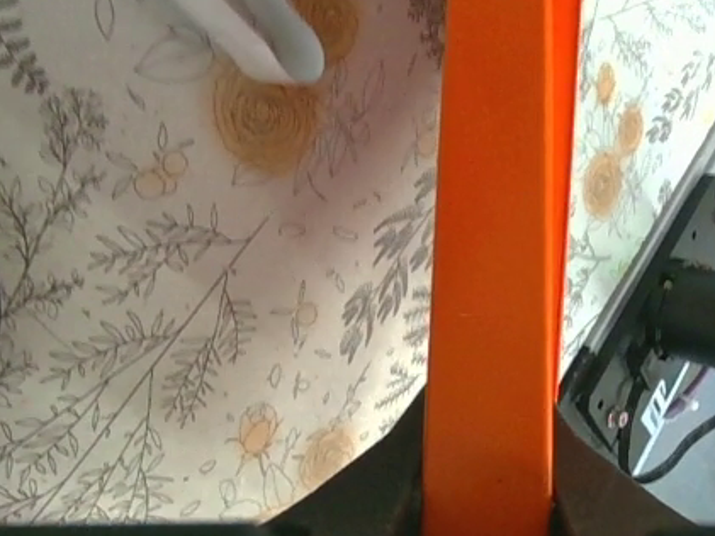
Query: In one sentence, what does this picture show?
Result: It is a close-up view of a bright orange bar-like object in front of a light surface with a botanical print, with some dark equipment at the side.
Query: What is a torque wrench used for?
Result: Tightening bolts to a set torque
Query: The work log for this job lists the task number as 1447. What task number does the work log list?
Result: The work log lists task number 1447.
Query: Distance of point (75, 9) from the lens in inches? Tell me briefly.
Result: Around 8.8 in.
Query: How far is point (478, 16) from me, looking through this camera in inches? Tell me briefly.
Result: That's 4.1 in.
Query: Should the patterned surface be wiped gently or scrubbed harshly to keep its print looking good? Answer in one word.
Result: Gently
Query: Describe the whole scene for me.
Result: A long, smooth orange object runs from top to bottom in front of a pale surface printed with leafy branches and orange flowers. A white curved item pokes in at the upper left. Dark mechanical parts and a black cable can be seen at the right edge.
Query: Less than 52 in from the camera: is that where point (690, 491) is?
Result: yes
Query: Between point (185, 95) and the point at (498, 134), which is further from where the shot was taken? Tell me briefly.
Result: That's point (185, 95).
